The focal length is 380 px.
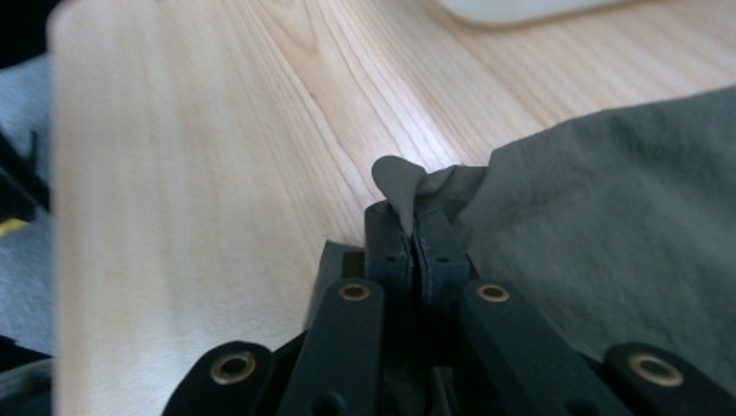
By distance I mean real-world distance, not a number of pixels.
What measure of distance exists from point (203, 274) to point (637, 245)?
128 mm

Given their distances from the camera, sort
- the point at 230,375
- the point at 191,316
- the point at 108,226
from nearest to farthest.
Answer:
the point at 230,375 < the point at 191,316 < the point at 108,226

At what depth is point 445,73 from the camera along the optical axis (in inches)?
6.11

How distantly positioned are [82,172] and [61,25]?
0.12 meters

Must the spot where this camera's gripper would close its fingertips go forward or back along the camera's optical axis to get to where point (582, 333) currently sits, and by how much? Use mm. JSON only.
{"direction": "back", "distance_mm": 29}

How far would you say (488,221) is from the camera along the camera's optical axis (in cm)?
9.9

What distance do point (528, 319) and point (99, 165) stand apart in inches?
6.96

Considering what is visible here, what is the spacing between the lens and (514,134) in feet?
0.45

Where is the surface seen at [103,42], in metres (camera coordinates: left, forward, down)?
(0.143, 0.203, -0.090)

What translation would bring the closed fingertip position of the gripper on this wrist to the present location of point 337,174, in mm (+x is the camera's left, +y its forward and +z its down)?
(20, 28, -19)

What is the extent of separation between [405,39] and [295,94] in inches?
2.17

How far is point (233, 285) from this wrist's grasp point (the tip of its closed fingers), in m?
0.06

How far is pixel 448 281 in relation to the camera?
0.08 m

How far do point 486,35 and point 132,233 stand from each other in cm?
16.5

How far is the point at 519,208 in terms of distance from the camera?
3.90 inches

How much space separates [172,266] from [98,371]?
3.9 centimetres

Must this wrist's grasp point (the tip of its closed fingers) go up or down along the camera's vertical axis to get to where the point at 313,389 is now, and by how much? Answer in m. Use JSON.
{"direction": "down", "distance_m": 0.017}

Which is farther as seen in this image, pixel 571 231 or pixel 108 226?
pixel 108 226

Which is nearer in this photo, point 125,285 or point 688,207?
point 688,207

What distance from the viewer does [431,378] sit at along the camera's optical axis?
0.265 ft

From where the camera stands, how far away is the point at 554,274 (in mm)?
89

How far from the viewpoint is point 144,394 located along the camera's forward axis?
0.375 feet

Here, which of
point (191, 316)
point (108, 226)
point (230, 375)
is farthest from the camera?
point (108, 226)

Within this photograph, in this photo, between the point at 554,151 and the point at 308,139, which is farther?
the point at 308,139

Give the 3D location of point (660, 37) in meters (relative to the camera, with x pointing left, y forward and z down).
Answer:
(-0.115, 0.147, -0.067)

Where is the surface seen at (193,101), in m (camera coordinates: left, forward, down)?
(0.079, 0.171, -0.048)

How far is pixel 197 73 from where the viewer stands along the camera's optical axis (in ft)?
0.59
